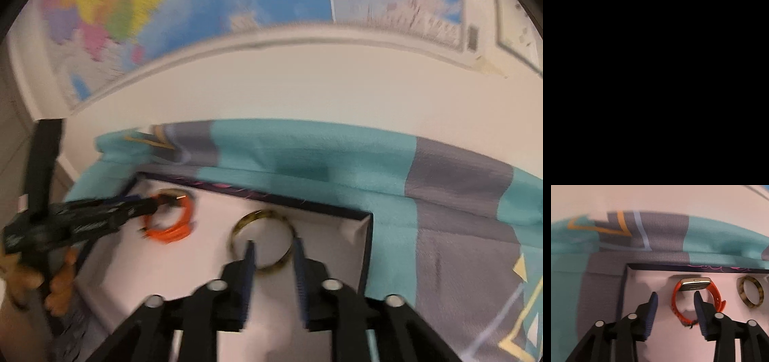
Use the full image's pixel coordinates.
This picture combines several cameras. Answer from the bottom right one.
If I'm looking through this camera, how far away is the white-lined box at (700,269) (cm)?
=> 14.5 cm, roughly.
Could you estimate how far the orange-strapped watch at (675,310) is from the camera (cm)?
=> Roughly 12.7 cm.
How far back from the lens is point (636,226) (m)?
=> Looks like 0.180 m.
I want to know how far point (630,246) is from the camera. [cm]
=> Maybe 21.2 cm.
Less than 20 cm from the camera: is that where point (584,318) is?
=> yes
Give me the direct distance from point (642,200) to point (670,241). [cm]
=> approx 9.3 cm
